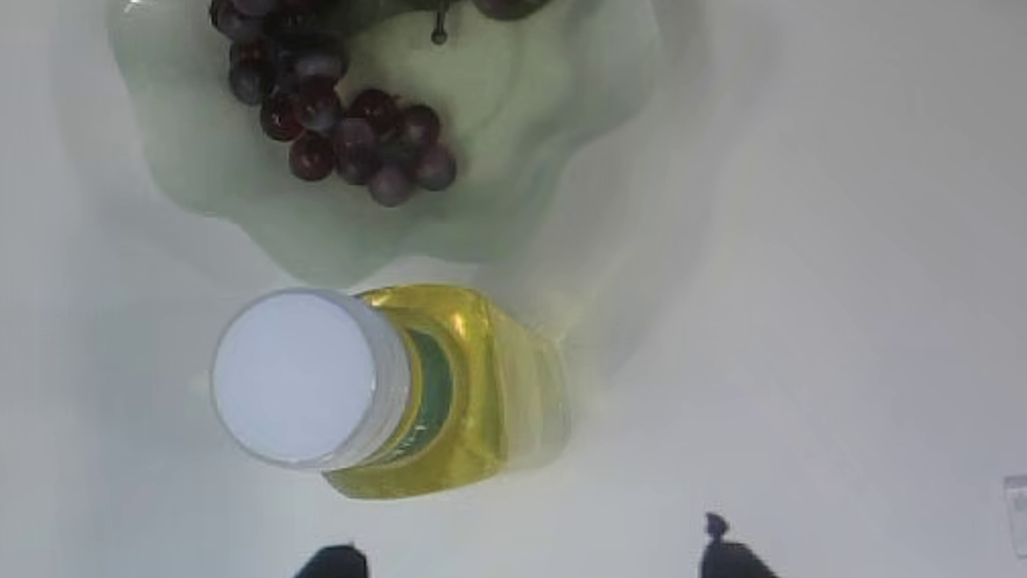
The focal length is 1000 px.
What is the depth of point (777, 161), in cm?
40.5
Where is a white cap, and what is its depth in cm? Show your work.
Position in the image: (310, 367)
Endpoints: (216, 355), (405, 402)
Apparent size = sqrt((405 - 216)**2 + (402 - 355)**2) = 195 px
Real size ~ 4.3 cm
Depth = focal length * real size / apparent size = 1000 * 4.3 / 195 = 22.1 cm
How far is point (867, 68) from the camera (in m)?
0.401
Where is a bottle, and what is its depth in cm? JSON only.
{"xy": [403, 391], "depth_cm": 22.9}
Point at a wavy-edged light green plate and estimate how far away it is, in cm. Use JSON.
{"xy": [525, 90], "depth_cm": 42.4}
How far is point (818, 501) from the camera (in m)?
0.392
